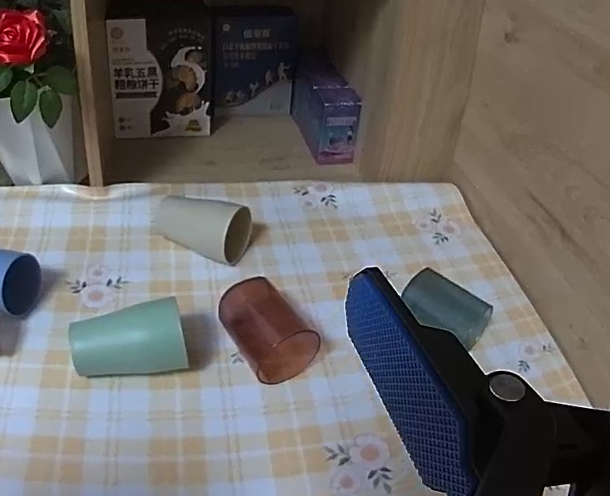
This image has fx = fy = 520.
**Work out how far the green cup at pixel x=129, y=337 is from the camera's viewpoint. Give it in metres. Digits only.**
0.45

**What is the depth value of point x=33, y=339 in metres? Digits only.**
0.49

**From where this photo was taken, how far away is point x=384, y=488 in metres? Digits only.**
0.43

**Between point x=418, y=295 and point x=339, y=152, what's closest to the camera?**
point x=418, y=295

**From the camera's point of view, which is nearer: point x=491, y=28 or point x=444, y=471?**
point x=444, y=471

